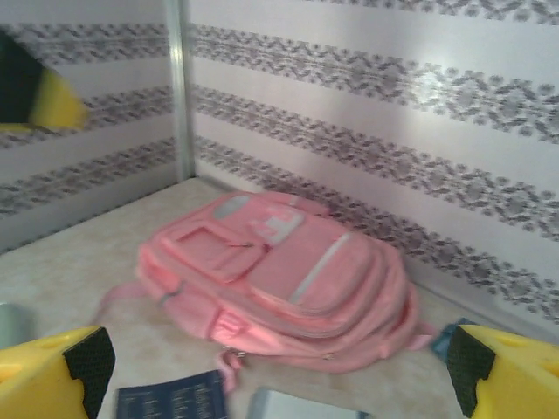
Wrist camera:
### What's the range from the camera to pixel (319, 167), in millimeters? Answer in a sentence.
In this image, the depth of pixel (319, 167) is roughly 717 mm.

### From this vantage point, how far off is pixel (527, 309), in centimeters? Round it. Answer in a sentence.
The z-distance from the camera to pixel (527, 309) is 56 cm.

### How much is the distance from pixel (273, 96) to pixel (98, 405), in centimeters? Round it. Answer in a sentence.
distance from pixel (273, 96) to pixel (98, 405) is roughly 70 cm

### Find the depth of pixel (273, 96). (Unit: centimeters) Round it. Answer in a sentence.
Pixel (273, 96) lies at roughly 72 cm from the camera.

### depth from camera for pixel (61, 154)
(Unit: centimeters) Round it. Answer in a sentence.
Looking through the camera, pixel (61, 154) is about 71 cm away.

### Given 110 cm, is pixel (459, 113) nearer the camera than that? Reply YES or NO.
YES.

